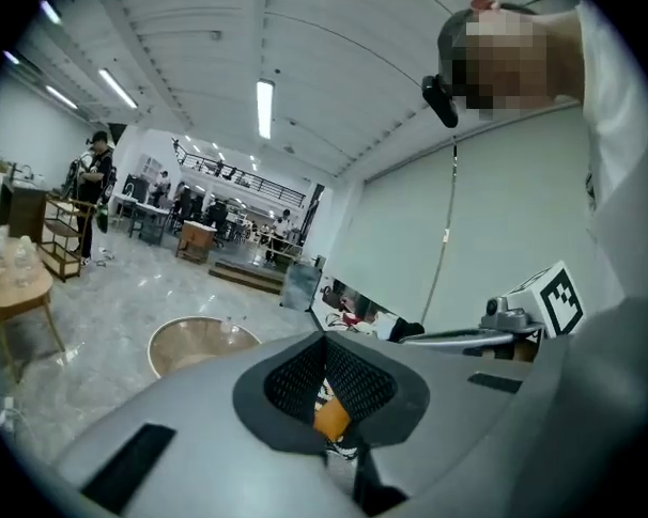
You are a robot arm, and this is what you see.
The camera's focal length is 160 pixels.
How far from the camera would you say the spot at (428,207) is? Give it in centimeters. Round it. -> The spot at (428,207) appears at a camera distance of 138 cm.
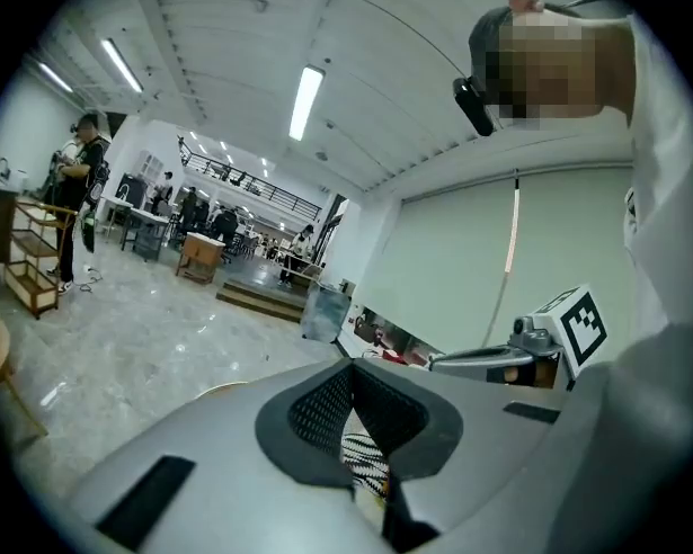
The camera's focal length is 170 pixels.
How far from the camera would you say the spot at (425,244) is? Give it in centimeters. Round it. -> The spot at (425,244) appears at a camera distance of 193 cm.
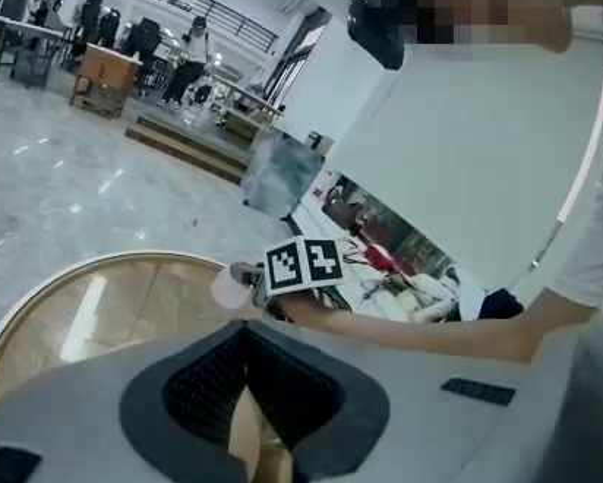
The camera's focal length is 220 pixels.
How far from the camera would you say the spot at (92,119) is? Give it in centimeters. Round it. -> The spot at (92,119) appears at a camera distance of 143 cm.
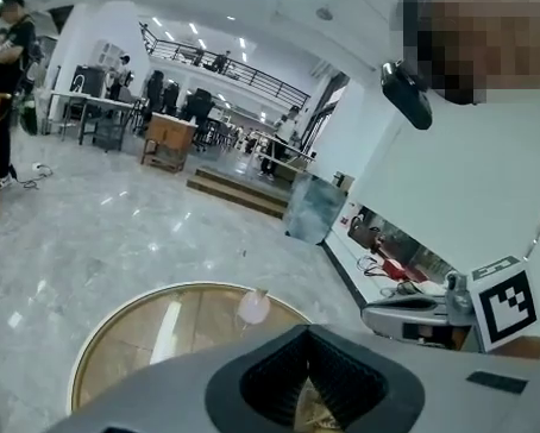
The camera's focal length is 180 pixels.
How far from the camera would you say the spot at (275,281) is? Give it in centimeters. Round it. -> The spot at (275,281) appears at a camera distance of 131 cm.
